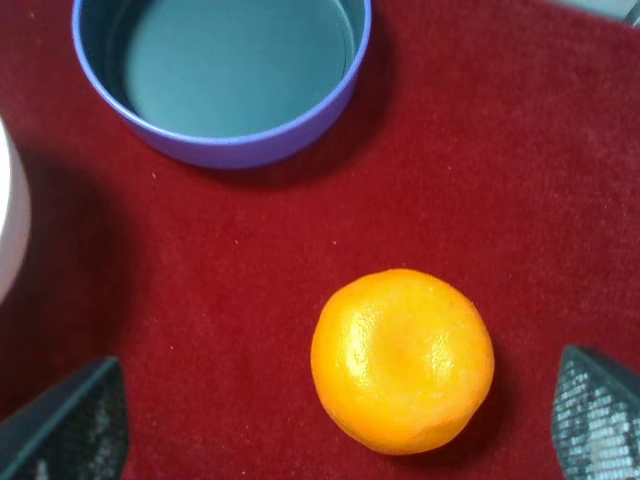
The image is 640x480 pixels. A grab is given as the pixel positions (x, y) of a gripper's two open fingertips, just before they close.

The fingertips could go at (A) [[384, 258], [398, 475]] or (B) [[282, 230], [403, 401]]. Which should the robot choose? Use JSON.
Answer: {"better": "A", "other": "finger_hits_object"}

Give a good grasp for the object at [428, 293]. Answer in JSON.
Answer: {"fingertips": [[334, 275], [463, 455]]}

